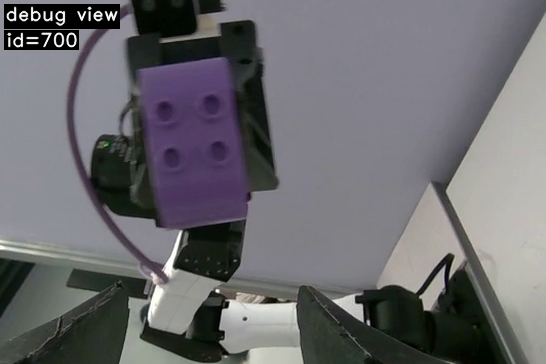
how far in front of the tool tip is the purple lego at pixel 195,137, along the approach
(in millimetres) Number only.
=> 35
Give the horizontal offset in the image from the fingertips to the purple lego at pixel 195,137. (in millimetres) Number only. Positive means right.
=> -5
